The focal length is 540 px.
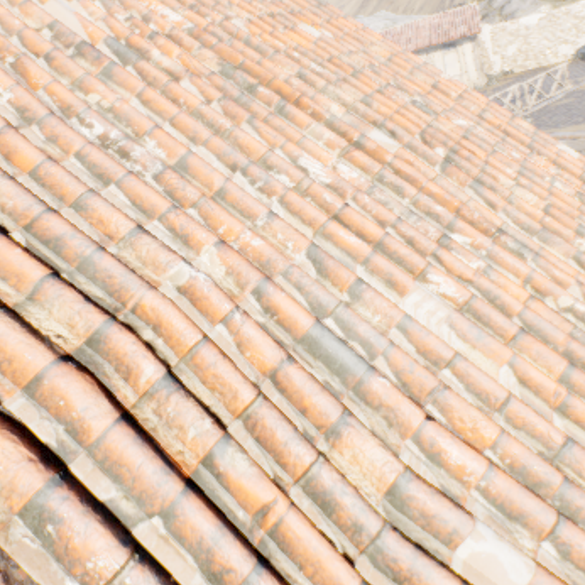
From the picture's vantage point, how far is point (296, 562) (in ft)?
4.64

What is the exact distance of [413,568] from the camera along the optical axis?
151 centimetres

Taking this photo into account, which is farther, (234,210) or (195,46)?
(195,46)

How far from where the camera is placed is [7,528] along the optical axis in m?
1.16

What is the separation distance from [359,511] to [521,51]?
35.7m

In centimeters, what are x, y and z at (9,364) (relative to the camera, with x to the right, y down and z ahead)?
(-71, 17, 134)

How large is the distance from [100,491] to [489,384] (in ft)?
4.75

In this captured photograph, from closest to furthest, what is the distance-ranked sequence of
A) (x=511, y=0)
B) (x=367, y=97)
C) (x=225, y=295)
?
1. (x=225, y=295)
2. (x=367, y=97)
3. (x=511, y=0)

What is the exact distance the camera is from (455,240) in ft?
9.10

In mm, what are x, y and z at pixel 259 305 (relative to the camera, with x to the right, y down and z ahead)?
(-120, 30, 1897)

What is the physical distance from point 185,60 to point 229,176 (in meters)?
1.00

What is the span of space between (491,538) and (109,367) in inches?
44.5

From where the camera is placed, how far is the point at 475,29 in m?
28.1

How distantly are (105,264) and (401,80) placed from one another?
11.1ft

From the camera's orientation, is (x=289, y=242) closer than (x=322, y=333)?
No

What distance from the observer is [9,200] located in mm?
1646

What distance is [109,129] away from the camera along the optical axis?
212cm

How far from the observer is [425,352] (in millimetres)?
2168

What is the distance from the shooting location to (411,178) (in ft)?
10.0

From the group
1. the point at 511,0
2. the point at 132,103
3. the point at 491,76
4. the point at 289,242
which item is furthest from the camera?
the point at 511,0

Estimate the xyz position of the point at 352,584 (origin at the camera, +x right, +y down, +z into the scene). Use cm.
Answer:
(13, 65, 140)

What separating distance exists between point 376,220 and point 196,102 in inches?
41.4
